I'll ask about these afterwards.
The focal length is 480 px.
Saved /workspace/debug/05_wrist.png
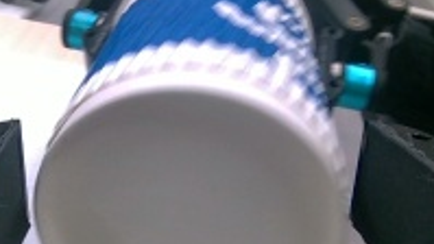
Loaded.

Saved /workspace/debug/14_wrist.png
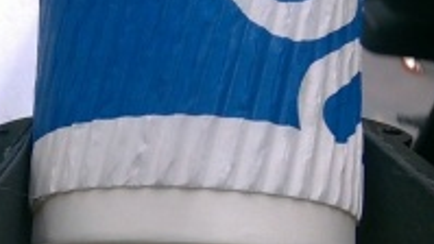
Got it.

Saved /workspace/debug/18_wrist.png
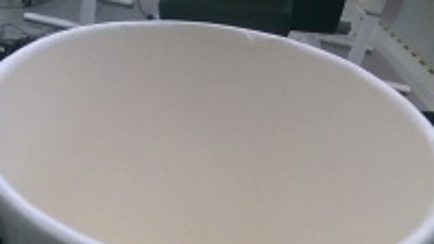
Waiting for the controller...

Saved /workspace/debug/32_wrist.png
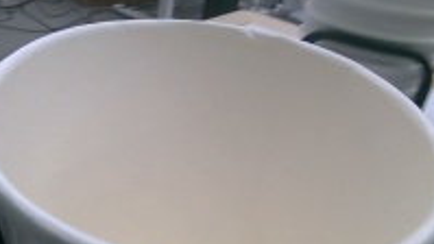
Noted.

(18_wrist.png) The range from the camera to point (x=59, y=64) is 8.5 centimetres.
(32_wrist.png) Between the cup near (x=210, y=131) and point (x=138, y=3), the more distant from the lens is point (x=138, y=3).
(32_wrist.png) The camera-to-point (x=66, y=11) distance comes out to 250.2 centimetres.
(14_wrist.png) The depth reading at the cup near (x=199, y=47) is 7.3 centimetres.
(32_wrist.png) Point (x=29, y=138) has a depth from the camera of 8.2 centimetres.
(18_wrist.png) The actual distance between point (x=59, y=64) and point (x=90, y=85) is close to 0.8 centimetres.
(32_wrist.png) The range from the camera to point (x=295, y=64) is 10.0 centimetres.
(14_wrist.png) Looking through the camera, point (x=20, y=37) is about 39.7 centimetres away.
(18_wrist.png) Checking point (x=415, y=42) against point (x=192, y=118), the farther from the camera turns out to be point (x=415, y=42).
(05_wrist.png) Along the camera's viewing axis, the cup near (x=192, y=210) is 7.9 centimetres out.
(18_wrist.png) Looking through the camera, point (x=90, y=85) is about 9.1 centimetres away.
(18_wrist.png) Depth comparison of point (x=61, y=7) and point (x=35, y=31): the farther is point (x=61, y=7).
